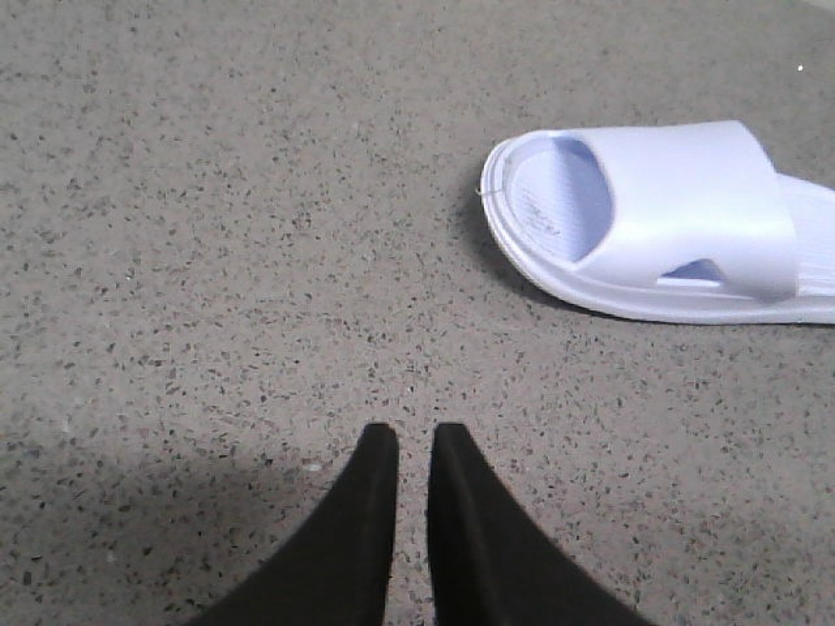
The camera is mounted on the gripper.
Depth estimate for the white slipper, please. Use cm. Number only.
26.4
